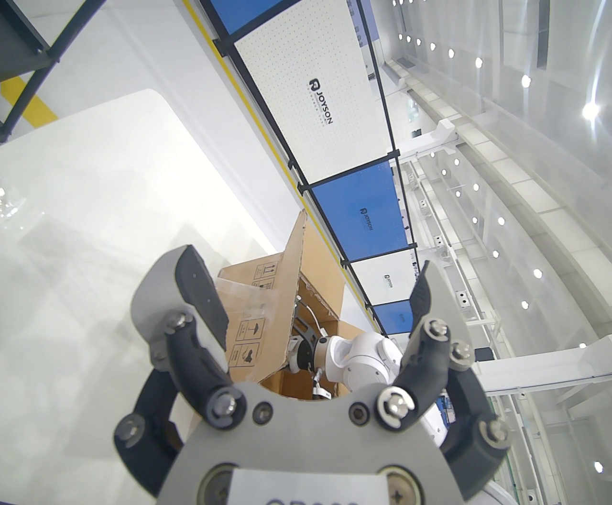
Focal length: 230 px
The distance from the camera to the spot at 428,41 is 19.6 feet.
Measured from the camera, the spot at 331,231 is 10.9 feet away.
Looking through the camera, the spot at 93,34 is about 3.1 feet away.
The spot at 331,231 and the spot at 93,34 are 9.3 feet apart.
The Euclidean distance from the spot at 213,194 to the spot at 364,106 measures 7.2 feet.
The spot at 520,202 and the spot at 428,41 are 17.1 feet apart.
